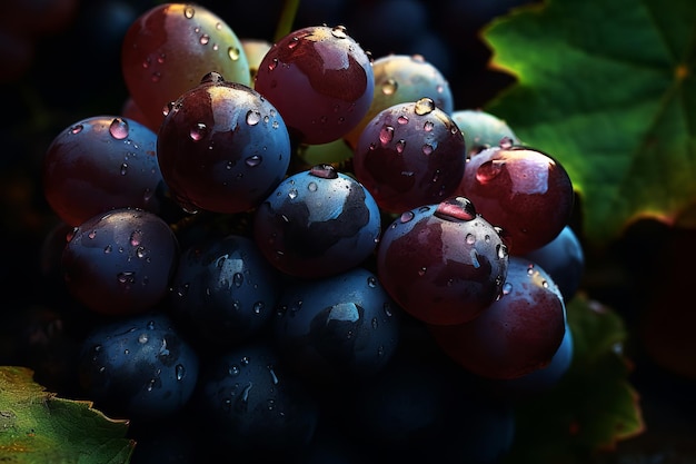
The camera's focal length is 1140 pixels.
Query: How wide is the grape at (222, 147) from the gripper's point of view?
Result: 2.0cm
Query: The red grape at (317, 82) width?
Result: 1.8cm
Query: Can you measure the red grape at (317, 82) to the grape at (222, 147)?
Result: 2.0cm
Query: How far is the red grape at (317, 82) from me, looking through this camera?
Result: 17.7cm
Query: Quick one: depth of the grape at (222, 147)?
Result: 16.6cm
